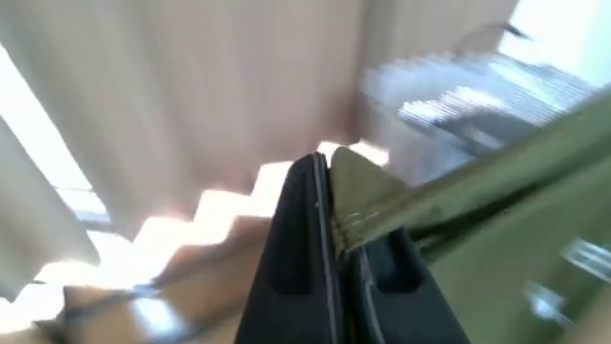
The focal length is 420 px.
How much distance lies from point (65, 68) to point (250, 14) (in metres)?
0.335

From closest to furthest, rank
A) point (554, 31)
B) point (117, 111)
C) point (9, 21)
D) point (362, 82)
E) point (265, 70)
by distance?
point (9, 21), point (117, 111), point (265, 70), point (362, 82), point (554, 31)

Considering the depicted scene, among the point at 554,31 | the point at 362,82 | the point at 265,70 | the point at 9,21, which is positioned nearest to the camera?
the point at 9,21

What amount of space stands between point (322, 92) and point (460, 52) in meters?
0.474

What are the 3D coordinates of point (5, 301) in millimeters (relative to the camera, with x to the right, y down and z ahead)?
(-686, 296, 917)

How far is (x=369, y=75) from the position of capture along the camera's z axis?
1.083 m

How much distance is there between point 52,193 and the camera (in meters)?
0.796

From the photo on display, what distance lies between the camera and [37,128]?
2.296 ft

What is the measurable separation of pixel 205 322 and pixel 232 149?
418 millimetres

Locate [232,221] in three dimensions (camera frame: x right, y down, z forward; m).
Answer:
(-0.204, 0.137, 1.151)

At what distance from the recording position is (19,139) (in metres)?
0.695

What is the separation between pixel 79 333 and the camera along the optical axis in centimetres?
94.4

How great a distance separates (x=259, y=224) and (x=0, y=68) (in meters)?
0.696

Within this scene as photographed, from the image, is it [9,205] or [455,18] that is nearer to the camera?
[9,205]

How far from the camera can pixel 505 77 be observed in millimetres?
904

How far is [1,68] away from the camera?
60.8 centimetres

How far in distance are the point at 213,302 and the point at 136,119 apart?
478 millimetres

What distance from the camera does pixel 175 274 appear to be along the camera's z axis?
3.423 feet

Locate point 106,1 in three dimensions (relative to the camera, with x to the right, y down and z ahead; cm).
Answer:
(-30.4, -26.0, 63.2)

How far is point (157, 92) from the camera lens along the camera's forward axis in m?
0.783

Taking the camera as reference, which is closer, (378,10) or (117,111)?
(117,111)

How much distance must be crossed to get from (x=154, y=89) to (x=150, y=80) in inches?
0.80

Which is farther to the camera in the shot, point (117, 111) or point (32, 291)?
point (32, 291)
